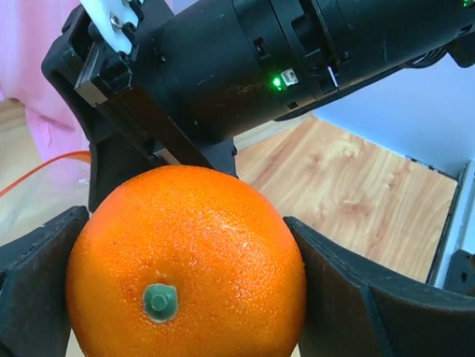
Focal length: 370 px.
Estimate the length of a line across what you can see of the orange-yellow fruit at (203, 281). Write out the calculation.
Actual size ≈ 7.1 cm
Edge pixels: (66, 281), (304, 281)
Apparent size = 304 - 66 = 238 px
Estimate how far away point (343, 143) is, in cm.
62.7
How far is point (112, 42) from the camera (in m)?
0.117
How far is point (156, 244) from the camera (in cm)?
9.6
